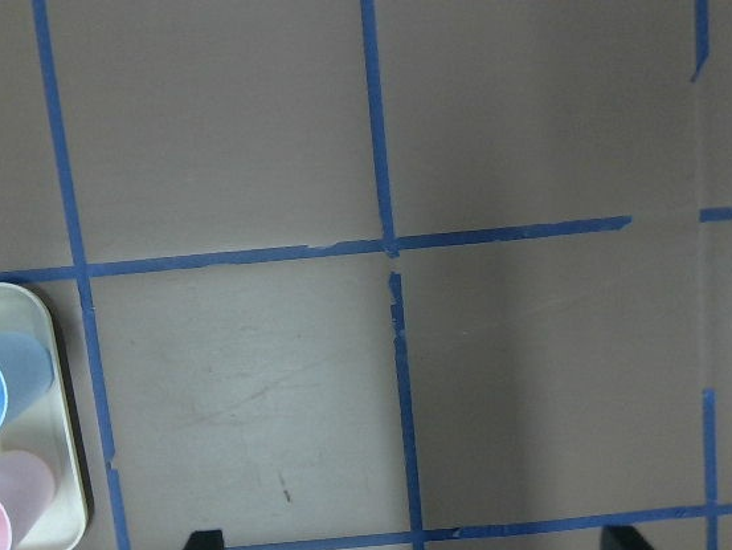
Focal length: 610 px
Would shoving the IKEA cup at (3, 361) rightward bring it closer to the middle of the picture?
a: no
b: yes
-> b
Is the gripper's right side, from the camera's view, the side facing the IKEA cup?
a: no
b: yes
-> a
